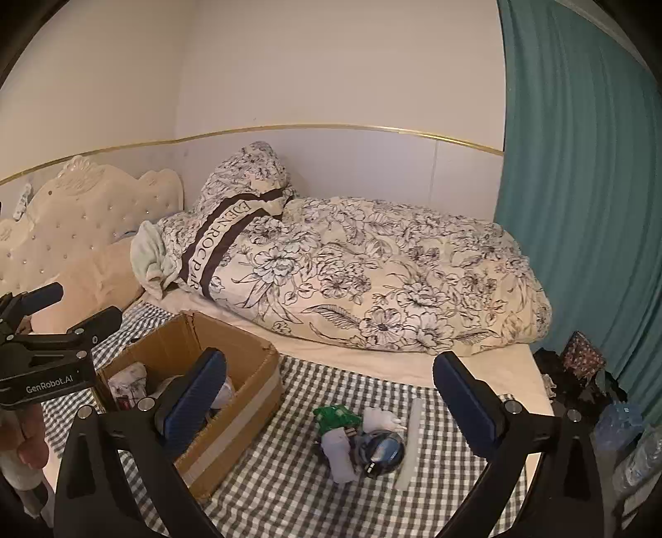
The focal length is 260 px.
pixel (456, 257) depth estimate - 661mm
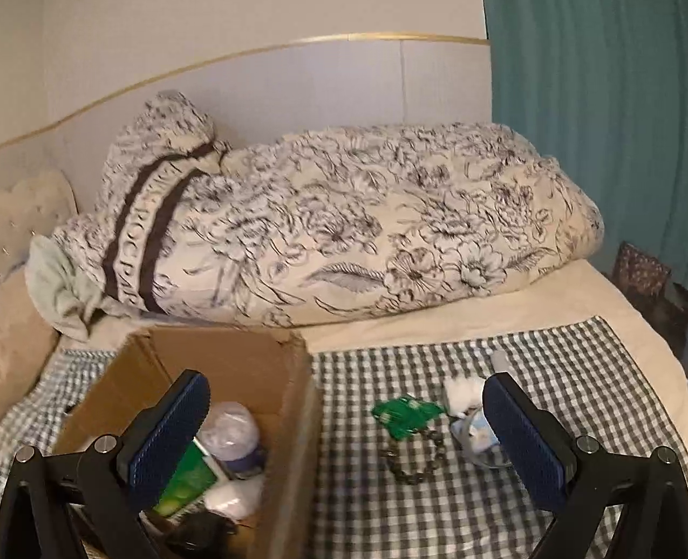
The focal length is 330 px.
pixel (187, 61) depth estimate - 990mm
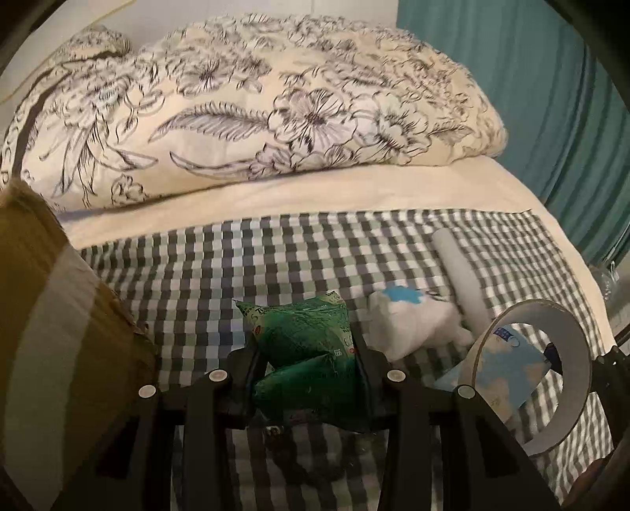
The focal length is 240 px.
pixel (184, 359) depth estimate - 152mm
